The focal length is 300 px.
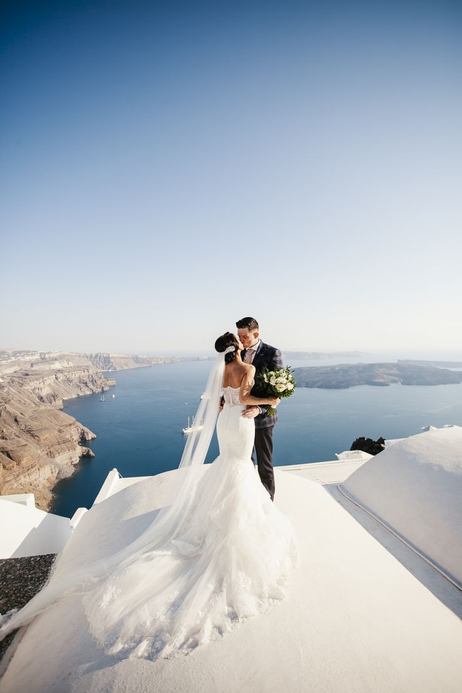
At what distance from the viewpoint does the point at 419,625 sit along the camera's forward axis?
82.0 inches

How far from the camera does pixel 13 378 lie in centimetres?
7356

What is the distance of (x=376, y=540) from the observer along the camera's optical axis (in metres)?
3.30

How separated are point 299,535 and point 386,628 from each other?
39.1 inches

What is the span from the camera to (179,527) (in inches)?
101

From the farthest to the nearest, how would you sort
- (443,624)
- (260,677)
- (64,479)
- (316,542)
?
(64,479)
(316,542)
(443,624)
(260,677)

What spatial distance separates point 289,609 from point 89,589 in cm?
145

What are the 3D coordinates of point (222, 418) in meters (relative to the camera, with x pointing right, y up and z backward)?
(-0.08, -0.67, -2.79)

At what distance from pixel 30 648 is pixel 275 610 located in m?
1.63

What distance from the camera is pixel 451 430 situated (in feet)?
15.1

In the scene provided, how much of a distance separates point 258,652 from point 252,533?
67 cm

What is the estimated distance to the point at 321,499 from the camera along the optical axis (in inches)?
150

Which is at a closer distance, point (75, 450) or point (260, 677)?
point (260, 677)

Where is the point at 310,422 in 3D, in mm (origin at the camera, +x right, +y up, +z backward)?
(14327, -13648, -53688)

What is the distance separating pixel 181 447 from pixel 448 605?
1754 inches

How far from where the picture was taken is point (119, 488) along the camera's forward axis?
6.53 m

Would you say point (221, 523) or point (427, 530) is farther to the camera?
point (427, 530)

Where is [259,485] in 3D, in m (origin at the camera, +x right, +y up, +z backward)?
(0.26, -1.26, -2.69)

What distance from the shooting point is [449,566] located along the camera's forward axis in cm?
292

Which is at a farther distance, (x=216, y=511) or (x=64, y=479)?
(x=64, y=479)

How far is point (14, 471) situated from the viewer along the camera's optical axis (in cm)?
3550

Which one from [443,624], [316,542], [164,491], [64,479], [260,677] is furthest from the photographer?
[64,479]

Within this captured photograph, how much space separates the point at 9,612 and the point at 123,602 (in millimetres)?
1131
